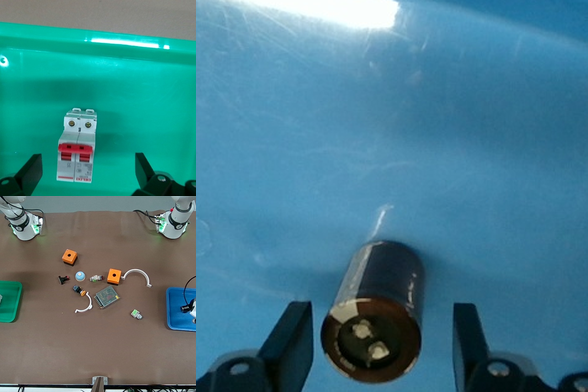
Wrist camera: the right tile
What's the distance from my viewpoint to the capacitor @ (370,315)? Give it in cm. About 13.8 cm
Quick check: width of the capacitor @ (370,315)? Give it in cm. About 2.7 cm
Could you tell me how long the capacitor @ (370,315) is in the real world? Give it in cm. About 5.0 cm
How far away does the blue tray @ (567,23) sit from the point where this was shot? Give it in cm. About 15.0 cm
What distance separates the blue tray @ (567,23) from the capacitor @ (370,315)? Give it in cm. About 10.8 cm
